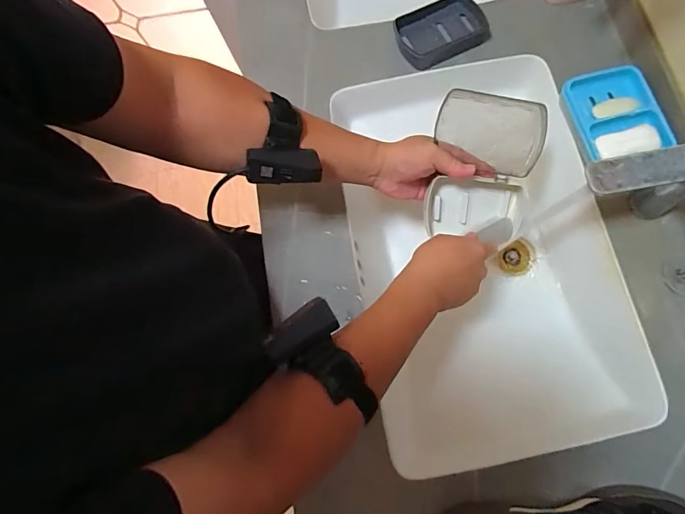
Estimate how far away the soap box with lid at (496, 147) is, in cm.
53.9
